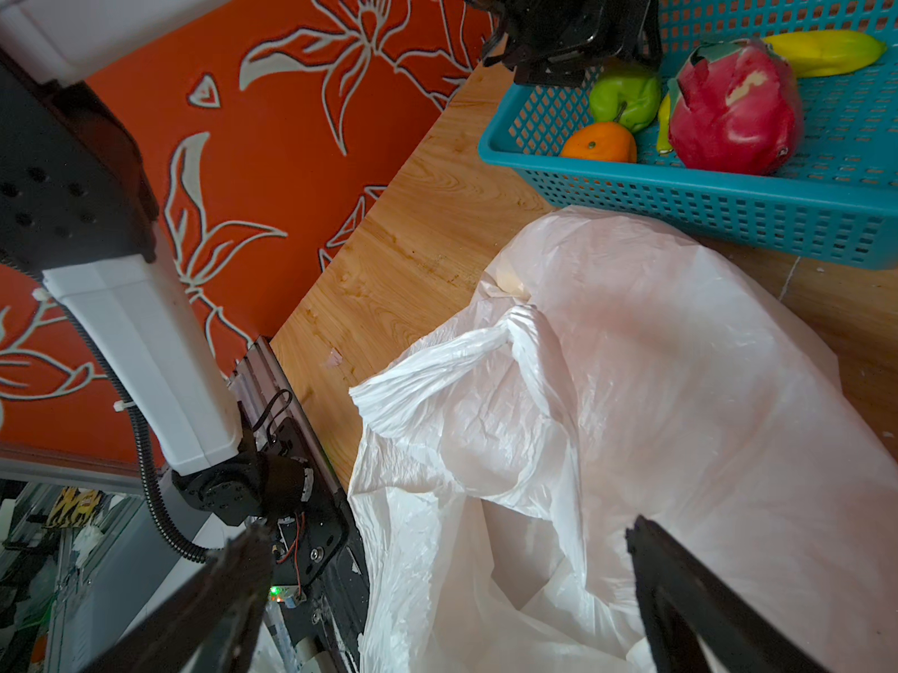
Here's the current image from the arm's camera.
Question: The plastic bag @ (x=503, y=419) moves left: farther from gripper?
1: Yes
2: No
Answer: 2

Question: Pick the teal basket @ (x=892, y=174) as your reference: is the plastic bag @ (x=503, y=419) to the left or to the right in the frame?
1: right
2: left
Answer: 2

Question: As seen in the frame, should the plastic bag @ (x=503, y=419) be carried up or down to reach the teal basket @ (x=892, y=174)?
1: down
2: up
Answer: 2

